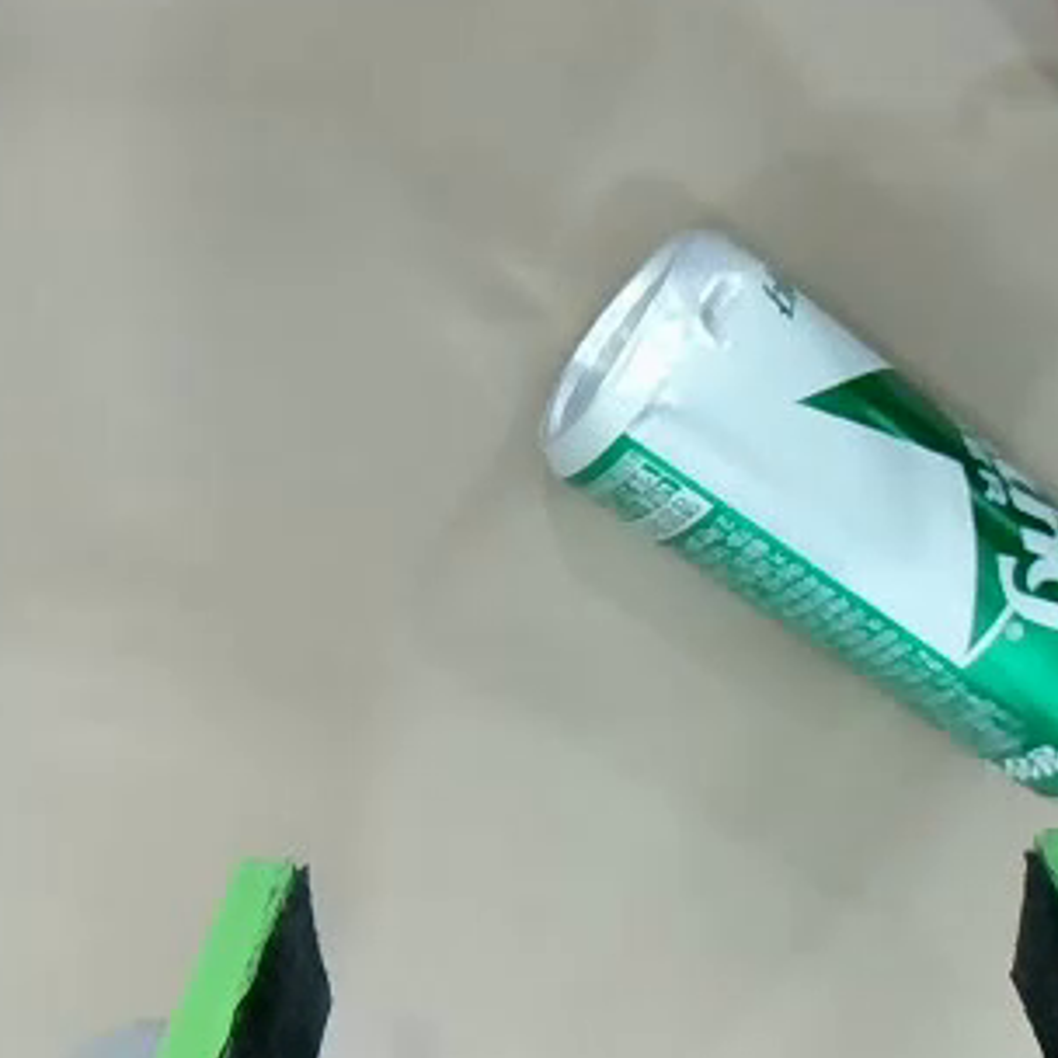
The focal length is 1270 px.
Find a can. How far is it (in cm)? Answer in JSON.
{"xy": [722, 412], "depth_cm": 20.6}
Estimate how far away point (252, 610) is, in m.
0.227
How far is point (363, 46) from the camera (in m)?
0.227
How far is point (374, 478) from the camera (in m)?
0.233
